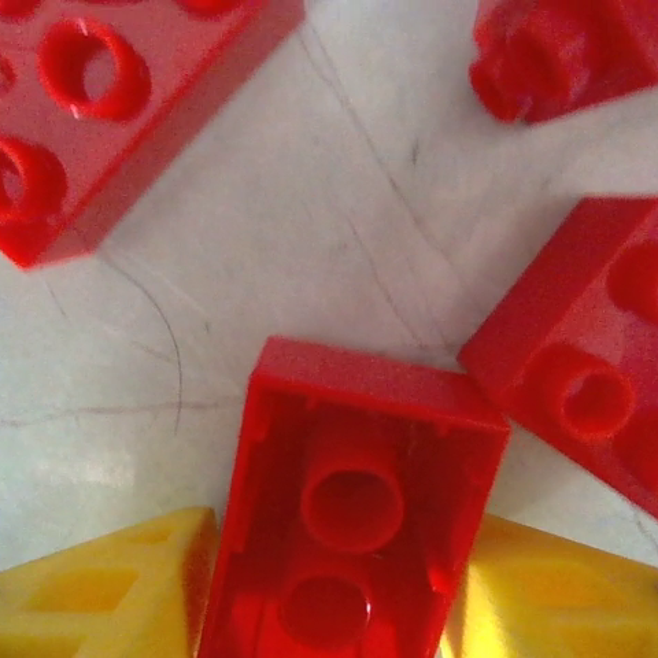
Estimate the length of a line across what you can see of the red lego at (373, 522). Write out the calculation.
True size ≈ 3.2 cm
Opposite edges: (231, 496), (472, 541)
Apparent size = √((472 - 231)² + (541 - 496)²) = 245 px
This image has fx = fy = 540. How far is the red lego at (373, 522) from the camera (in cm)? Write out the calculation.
Distance = focal length · true size / apparent size = 540 · 3.2 / 245 = 7.1 cm
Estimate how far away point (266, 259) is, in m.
0.083
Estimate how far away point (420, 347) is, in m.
0.086
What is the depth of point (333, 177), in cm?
8.0
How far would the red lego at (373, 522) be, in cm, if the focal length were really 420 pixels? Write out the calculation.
Distance = focal length · true size / apparent size = 420 · 3.2 / 245 = 5.5 cm
